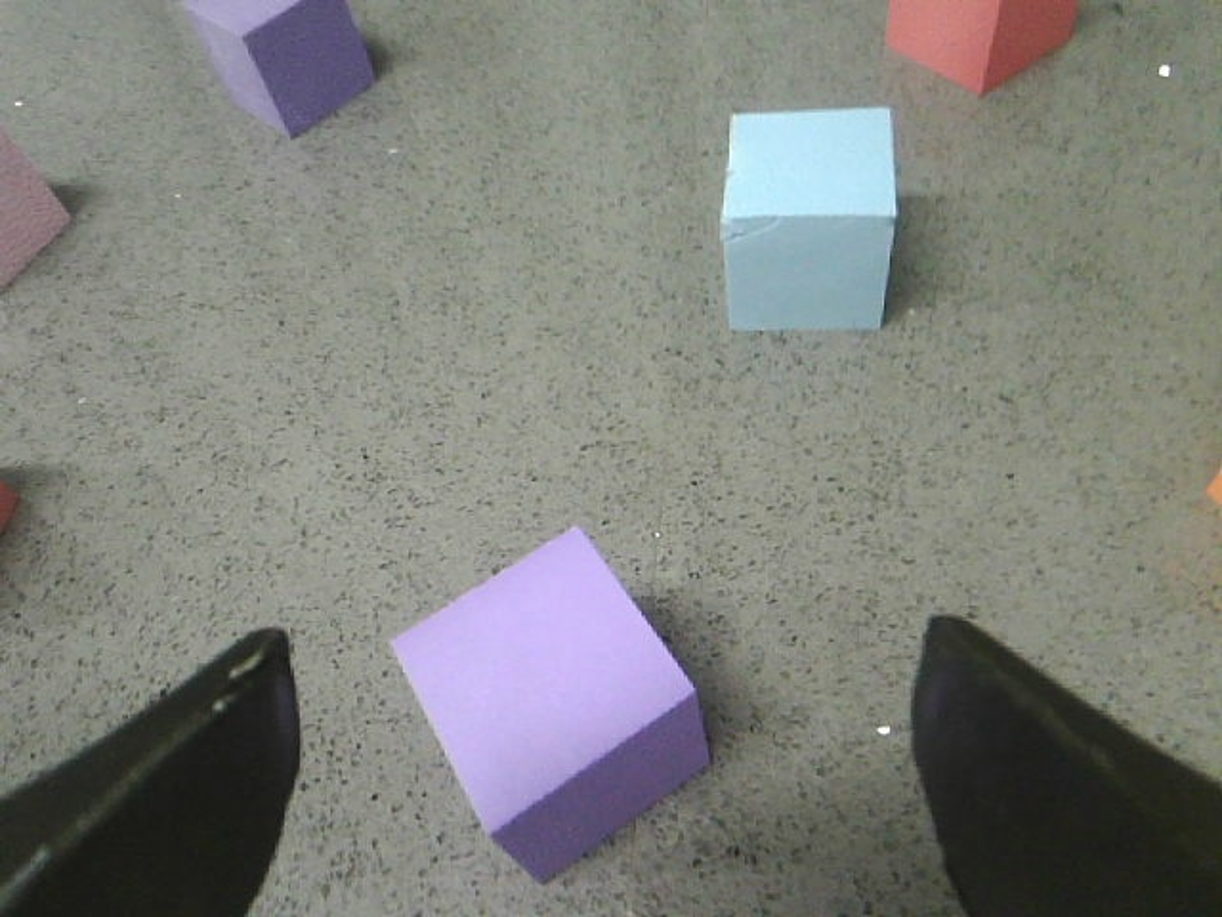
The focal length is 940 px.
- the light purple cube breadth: 6.1 centimetres
